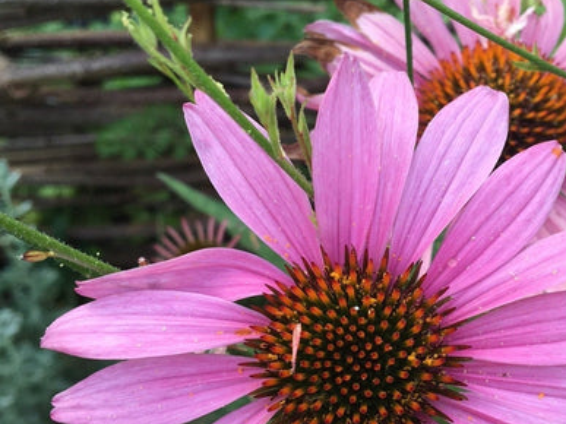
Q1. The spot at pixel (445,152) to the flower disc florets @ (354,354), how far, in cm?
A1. 3.9

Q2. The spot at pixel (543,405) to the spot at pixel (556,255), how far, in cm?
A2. 2.3

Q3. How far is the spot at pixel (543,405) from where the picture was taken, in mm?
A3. 171

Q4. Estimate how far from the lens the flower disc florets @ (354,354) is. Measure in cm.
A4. 19.2

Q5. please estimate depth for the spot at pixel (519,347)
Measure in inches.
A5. 6.9

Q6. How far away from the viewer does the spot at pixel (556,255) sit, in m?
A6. 0.167

